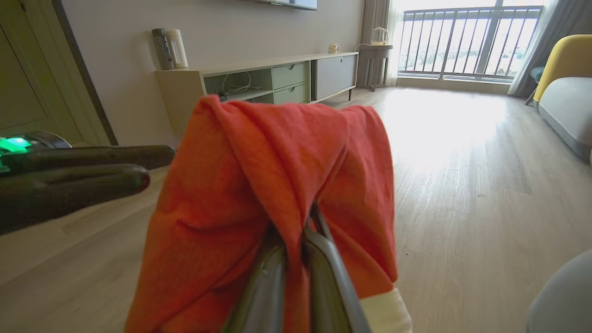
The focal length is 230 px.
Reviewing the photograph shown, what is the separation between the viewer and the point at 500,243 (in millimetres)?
748

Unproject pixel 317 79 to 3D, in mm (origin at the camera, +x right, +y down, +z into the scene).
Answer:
(189, -725, 1904)

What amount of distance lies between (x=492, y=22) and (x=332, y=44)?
85.04 inches

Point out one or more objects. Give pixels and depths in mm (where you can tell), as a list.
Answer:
- low TV cabinet (278, 78): 1560 mm
- red garment (259, 162)

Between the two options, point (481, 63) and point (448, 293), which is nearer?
point (448, 293)

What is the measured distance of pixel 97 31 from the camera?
104.9cm

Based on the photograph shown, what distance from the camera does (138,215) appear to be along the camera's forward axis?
99.8cm

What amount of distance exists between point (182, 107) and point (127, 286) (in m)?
0.948

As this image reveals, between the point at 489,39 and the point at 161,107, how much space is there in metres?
3.838

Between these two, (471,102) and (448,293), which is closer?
(448,293)

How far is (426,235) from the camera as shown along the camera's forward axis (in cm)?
80.2

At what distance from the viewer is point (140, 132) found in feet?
4.297

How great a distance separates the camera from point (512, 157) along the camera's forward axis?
4.193 feet

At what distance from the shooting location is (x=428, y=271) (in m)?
0.677

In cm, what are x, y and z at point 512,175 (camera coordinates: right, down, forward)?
(108.4, 4.3, 111.3)

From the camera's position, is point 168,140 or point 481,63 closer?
point 168,140

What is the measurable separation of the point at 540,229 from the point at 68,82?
2078mm

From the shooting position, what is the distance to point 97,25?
1.043 m
